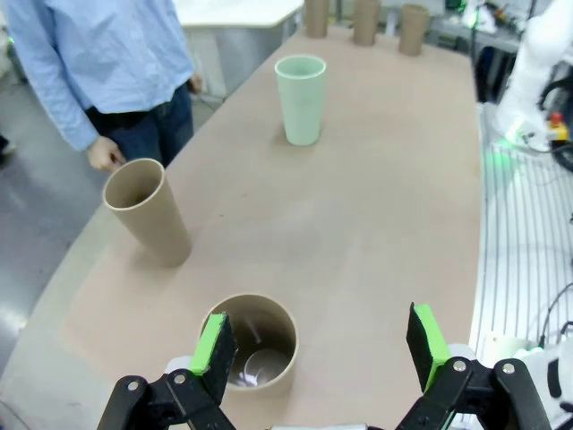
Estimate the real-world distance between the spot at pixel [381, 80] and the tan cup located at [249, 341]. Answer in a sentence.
From the spot at pixel [381, 80] to the tan cup located at [249, 341] it is 721mm.
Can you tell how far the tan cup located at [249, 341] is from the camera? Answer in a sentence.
The depth of the tan cup located at [249, 341] is 377mm.
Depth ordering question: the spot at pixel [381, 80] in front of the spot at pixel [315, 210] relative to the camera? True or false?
false
